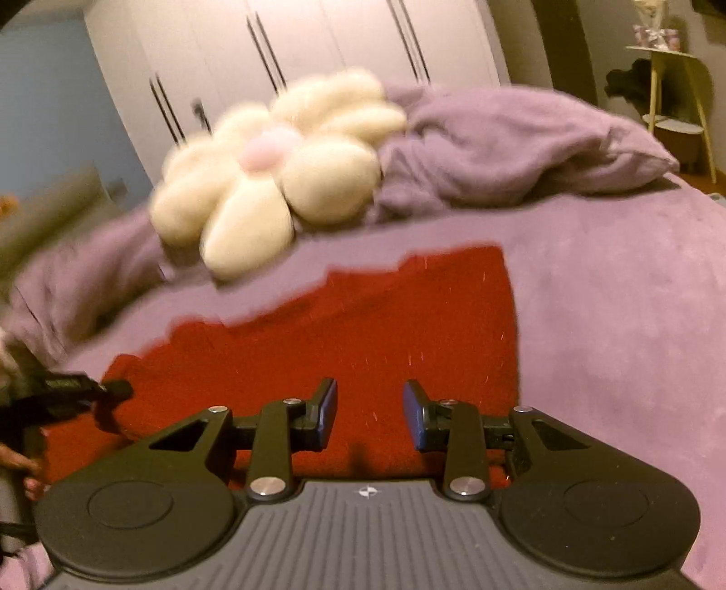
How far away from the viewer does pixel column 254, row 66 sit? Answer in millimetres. 1570 millimeters
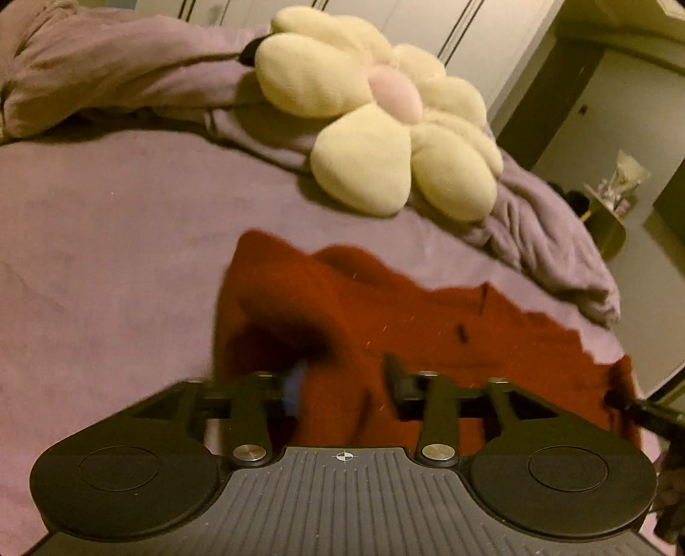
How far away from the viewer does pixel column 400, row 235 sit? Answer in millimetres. 432 millimeters
